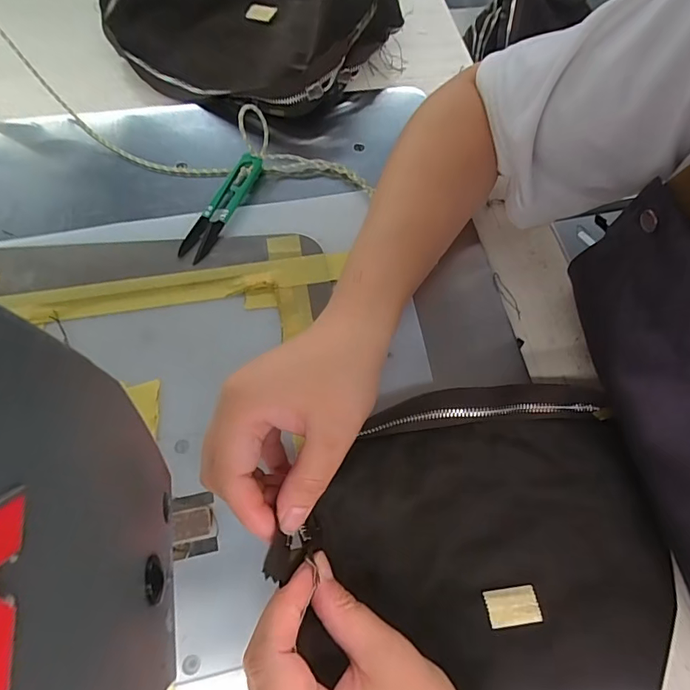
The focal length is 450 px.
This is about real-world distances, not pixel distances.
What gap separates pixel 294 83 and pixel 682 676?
0.49 m

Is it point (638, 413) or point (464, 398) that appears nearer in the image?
point (638, 413)

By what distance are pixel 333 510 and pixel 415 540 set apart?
5.2 centimetres

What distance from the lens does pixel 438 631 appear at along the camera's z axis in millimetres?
238

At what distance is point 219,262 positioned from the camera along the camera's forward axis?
1.111 feet

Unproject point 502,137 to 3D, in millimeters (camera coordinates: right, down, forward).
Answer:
(108, -141, 298)

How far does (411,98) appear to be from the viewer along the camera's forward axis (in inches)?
17.24

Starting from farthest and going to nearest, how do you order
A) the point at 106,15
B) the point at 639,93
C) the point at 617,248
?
the point at 106,15, the point at 617,248, the point at 639,93

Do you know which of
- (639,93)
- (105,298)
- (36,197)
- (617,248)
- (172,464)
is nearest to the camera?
(639,93)

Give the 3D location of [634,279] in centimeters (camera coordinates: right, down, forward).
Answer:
(16.2, -3.7, 23.9)

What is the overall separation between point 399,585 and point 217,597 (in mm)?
102

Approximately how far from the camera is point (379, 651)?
19.2 centimetres

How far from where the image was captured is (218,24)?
451 millimetres

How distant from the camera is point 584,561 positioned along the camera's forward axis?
9.97 inches

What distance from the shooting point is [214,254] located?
34.3 centimetres

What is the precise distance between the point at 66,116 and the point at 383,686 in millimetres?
468

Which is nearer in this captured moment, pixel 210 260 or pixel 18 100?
pixel 210 260

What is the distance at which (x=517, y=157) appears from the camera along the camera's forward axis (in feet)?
0.98

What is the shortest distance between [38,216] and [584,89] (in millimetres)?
389

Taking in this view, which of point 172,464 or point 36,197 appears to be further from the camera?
point 36,197

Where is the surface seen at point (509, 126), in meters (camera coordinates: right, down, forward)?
(0.110, -0.144, 0.290)

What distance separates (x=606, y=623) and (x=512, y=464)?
0.317 ft

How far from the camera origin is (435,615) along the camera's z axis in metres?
0.24
